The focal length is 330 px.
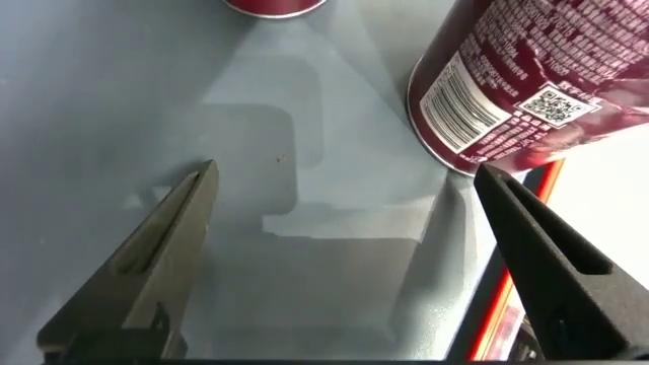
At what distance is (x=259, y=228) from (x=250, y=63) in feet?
0.240

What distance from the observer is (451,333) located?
0.407 ft

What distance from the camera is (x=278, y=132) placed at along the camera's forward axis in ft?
0.459

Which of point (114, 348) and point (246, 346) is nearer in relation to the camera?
point (114, 348)

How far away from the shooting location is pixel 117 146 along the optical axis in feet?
0.446

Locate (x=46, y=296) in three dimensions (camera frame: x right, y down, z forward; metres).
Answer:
(-0.104, 0.041, 0.122)

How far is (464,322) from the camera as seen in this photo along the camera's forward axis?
0.126 m

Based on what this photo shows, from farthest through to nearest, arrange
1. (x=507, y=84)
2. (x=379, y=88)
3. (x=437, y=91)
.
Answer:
(x=379, y=88), (x=437, y=91), (x=507, y=84)

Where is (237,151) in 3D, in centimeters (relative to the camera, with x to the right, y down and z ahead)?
(-3.6, -1.5, 13.7)

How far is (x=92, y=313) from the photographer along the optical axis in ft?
0.219

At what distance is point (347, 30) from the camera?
0.151 metres

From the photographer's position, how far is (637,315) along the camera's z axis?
0.068 metres

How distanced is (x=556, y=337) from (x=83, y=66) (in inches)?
7.74

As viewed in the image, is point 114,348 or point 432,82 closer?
point 114,348

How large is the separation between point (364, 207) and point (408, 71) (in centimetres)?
6.6

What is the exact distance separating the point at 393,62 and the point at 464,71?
0.054 meters

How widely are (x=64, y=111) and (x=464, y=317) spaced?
0.604ft

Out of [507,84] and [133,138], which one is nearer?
[507,84]

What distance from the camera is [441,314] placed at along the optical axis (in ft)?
0.409

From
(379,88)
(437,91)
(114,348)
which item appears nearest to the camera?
(114,348)

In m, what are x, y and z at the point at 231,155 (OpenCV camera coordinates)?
(-0.038, -0.013, 0.137)

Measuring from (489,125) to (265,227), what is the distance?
0.088 metres

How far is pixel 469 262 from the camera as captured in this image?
130 mm
